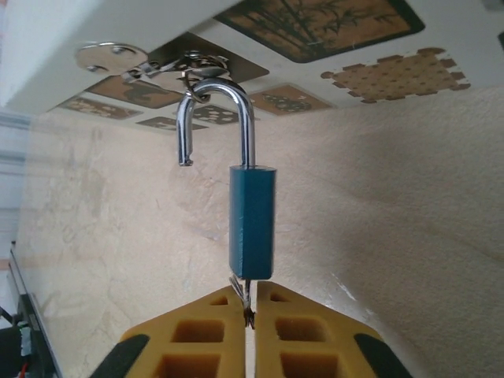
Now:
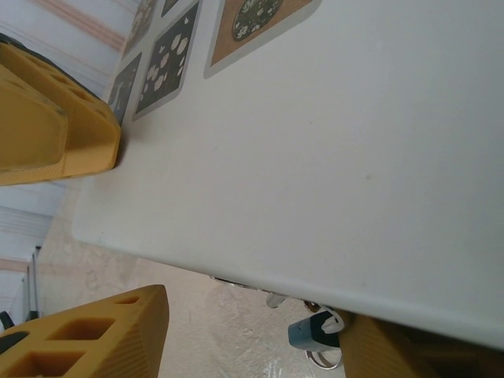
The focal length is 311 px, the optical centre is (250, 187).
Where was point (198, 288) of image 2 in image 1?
[159, 176]
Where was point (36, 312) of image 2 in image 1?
[26, 295]
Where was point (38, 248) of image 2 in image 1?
[13, 243]
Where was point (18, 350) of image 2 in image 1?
on the gripper
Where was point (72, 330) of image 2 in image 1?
on the gripper
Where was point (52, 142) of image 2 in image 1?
out of view
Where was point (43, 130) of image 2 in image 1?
out of view
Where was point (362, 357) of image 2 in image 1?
on the gripper
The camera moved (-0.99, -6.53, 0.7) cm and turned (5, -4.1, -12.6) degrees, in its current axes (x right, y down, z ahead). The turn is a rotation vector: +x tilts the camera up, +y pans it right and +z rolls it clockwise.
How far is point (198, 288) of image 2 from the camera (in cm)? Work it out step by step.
Same point in image 1: (159, 176)
Lens distortion: small
Without the rotation = (159, 176) rotated by (-5, 4.1, 12.6) degrees = (184, 186)
Disparity in y = 186 - 288 = -102 px
Pixels from centre = 186 - 187 = -1 px
Depth = (focal length * move down - pixels from centre * move ahead) / disparity = (311 * (-6.53) - (-1) * 0.7) / (-102) = (-2030.83 - (-0.7)) / (-102) = -2030.13 / (-102) = 19.9 cm
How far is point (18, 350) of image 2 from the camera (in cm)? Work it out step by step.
Same point in image 1: it moves with the camera, so can't triangulate
Estimated depth ~ 6.0 cm
